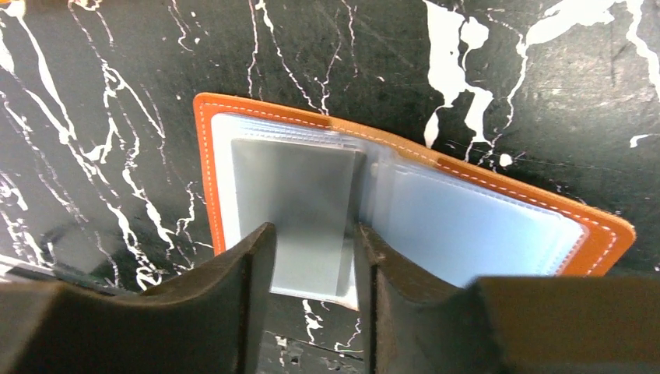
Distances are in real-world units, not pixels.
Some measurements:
So how far is the spot at 630,142 from the spot at 50,36?
Answer:
Around 23.5 centimeters.
Is the spot at 12,230 farther from the camera than the spot at 198,17, or is it the other way around?
Answer:
The spot at 12,230.
What is the distance between the camera and the spot at 458,147?
Answer:
Around 11.9 centimeters.
Report the depth value at the spot at 431,295.
Answer:
Around 4.0 centimeters.
Can you tell if the spot at 50,36 is more than 10 centimeters away from the camera? (yes/no)
Answer:
Yes.
Kindly provide the distance between the spot at 12,230 and the spot at 458,147.
Answer:
Around 36.6 centimeters.
Compared with the spot at 630,142, is the spot at 137,259 farther from the camera? (yes/no)
Answer:
Yes.
If you measured straight from the spot at 431,295 to the spot at 198,17 with a ruler, what would you get?
Answer:
Around 13.1 centimeters.
